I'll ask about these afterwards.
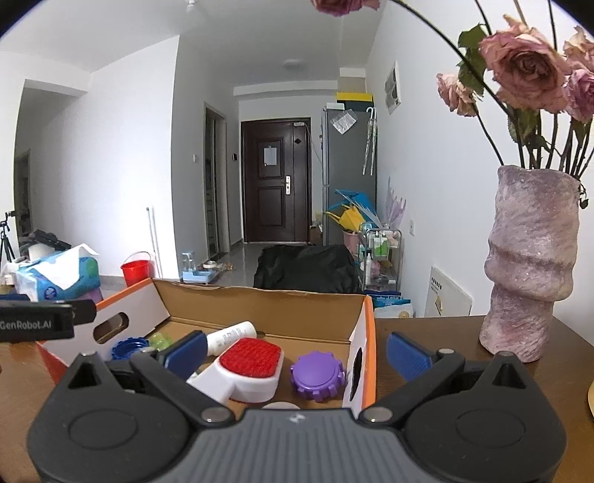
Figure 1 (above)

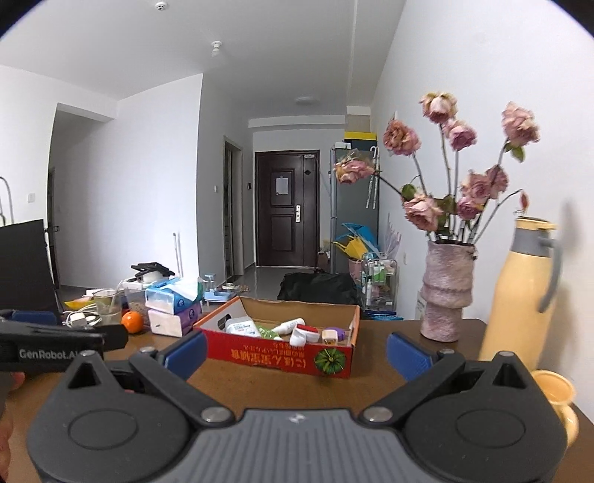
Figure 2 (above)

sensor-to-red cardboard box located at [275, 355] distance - 0.51 m
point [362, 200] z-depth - 3.11 m
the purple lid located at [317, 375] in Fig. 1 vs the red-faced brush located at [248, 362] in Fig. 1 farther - The purple lid
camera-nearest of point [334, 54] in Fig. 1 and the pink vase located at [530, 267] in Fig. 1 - The pink vase located at [530, 267] in Fig. 1
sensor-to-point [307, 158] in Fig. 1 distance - 4.33 m
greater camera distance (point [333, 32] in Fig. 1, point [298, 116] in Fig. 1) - Point [298, 116] in Fig. 1
